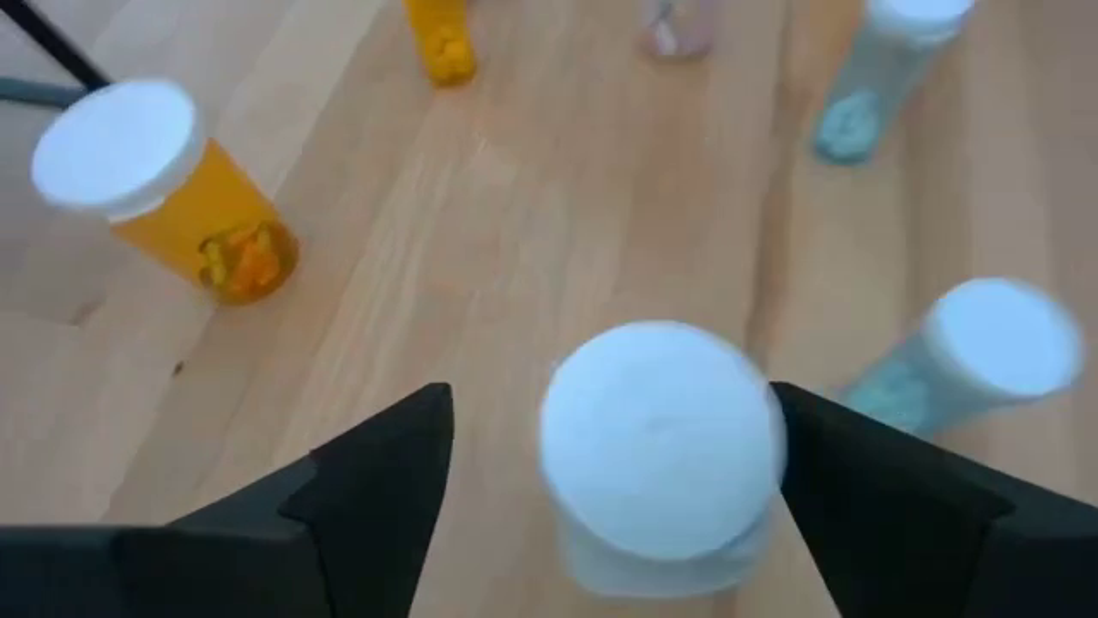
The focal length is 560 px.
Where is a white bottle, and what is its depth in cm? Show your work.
Pixel: (989, 357)
Edges: (939, 300), (977, 414)
Size in the image = √((977 - 939)² + (414 - 300)²) = 120 px
Physical size ≈ 2.6 cm
Distance = focal length × physical size / size in the image = 560 × 2.6 / 120 = 12.1 cm
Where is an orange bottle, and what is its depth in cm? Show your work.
Pixel: (436, 45)
Edges: (419, 45), (469, 36)
Size in the image = √((469 - 419)² + (45 - 36)²) = 51 px
Physical size ≈ 2.1 cm
Distance = focal length × physical size / size in the image = 560 × 2.1 / 51 = 23.1 cm
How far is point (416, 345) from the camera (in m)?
0.191
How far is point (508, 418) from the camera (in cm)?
17.7
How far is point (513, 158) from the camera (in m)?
0.224
